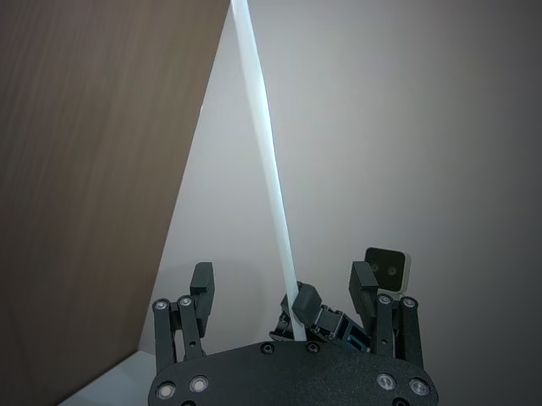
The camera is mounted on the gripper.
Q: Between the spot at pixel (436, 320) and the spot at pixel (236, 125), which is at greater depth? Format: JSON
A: {"value": "spot at pixel (236, 125)"}
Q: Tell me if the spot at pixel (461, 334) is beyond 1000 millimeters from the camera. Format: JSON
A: {"value": false}
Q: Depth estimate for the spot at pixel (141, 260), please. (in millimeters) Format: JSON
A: {"value_mm": 687}
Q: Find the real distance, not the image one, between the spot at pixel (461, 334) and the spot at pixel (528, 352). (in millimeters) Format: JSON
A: {"value_mm": 113}
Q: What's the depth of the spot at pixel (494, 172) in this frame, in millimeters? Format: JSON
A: {"value_mm": 645}
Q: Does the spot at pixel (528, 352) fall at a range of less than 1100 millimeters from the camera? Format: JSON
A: {"value": true}
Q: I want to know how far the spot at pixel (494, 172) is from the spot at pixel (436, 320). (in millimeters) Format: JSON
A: {"value_mm": 312}
